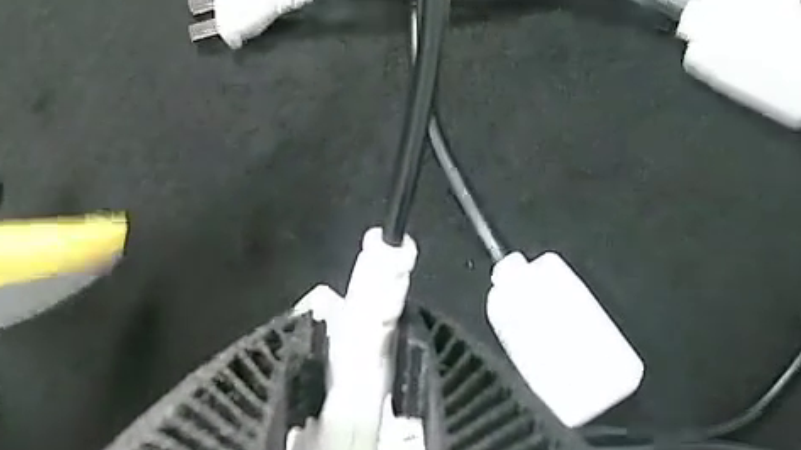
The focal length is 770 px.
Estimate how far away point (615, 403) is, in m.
0.249
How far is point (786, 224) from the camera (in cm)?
26.0
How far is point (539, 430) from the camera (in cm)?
9.9
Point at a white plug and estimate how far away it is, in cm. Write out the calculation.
Pixel: (576, 361)
Opposite edges: (503, 258), (610, 407)
Size in the image = √((610 − 503)² + (407 − 258)²) = 183 px
Actual size ≈ 5.8 cm
Distance = focal length × actual size ÷ size in the image = 770 × 5.8 ÷ 183 = 24.4 cm
